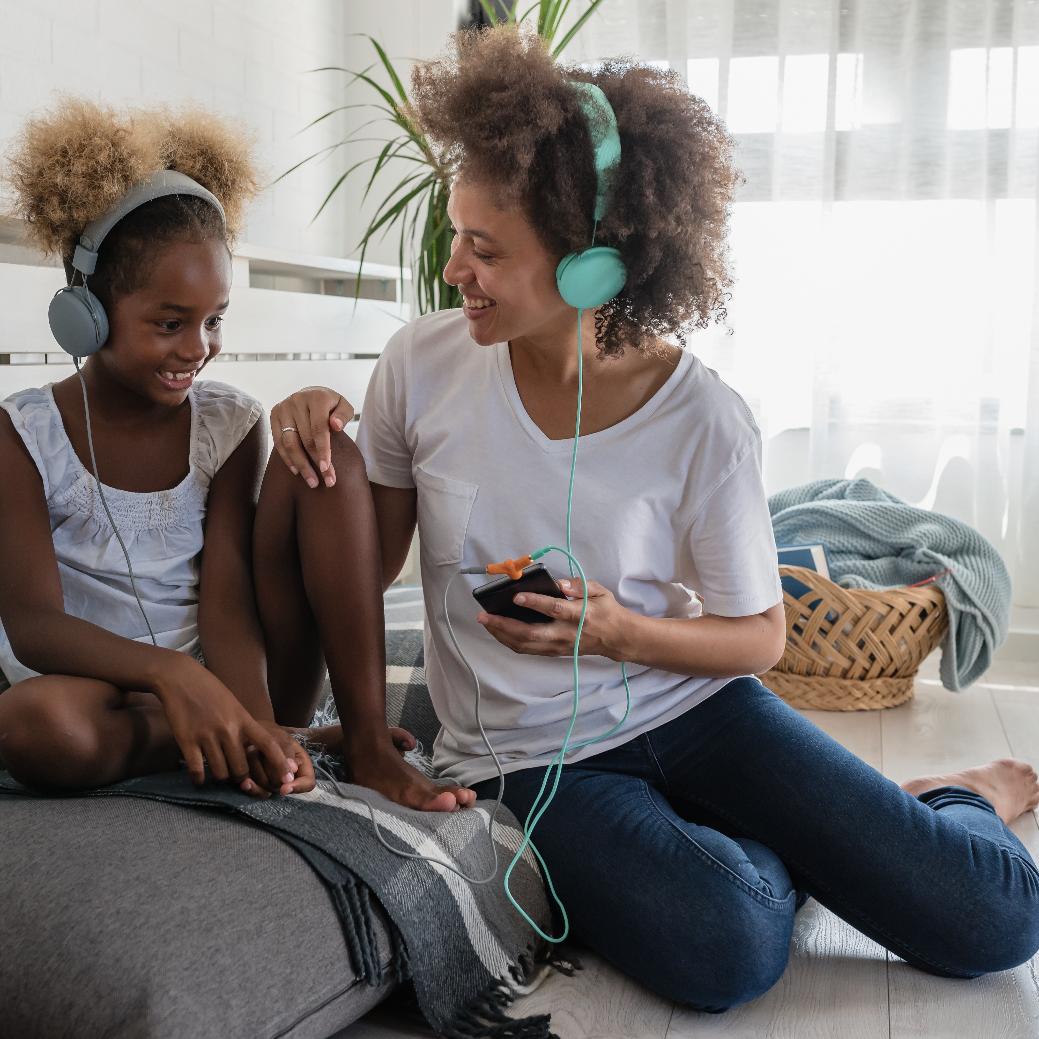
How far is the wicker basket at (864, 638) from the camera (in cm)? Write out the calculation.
Opposite edges: (758, 675), (944, 597)
True size ≈ 38.4 cm
Size in pixels = √((944 − 758)² + (675 − 597)²) = 202 px
Focal length ≈ 1160 px
Distance from the camera = focal length × true size ÷ size in pixels = 1160 × 38.4 ÷ 202 = 220.5 cm
